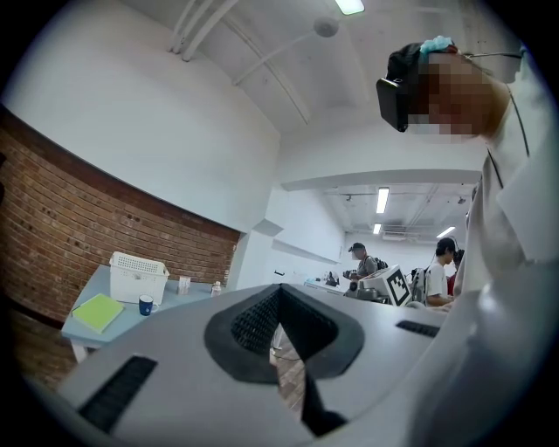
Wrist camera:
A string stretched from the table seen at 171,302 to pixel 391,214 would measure 5251 millimetres.
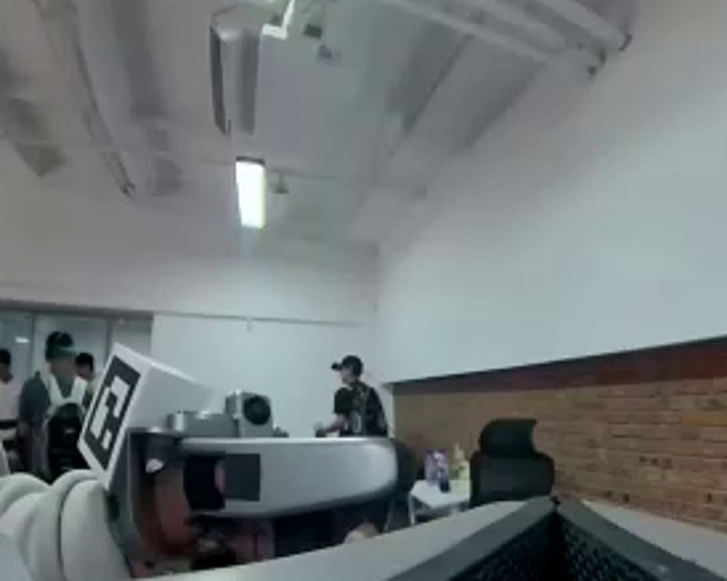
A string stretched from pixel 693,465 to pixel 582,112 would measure 1603 millimetres.
